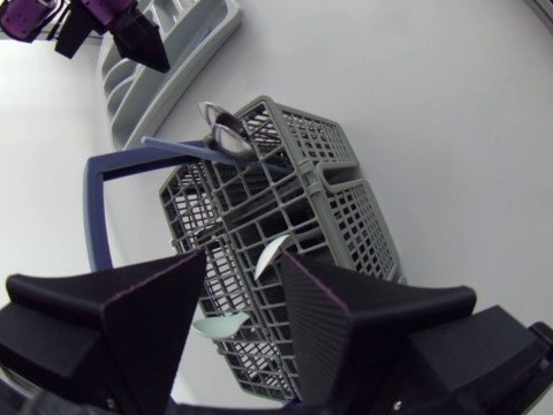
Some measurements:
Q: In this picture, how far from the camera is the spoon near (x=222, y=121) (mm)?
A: 143
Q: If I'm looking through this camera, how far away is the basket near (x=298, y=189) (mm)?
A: 149
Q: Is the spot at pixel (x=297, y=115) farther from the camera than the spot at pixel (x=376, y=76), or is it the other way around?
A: spot at pixel (x=376, y=76)
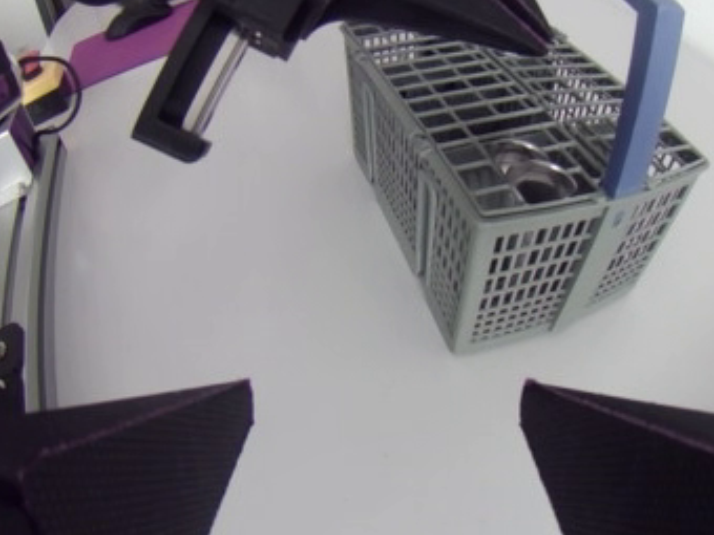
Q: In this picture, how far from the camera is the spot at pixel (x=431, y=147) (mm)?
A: 210
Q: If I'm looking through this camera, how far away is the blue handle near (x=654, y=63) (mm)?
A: 138
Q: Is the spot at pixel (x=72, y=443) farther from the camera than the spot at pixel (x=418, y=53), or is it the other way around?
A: spot at pixel (x=418, y=53)
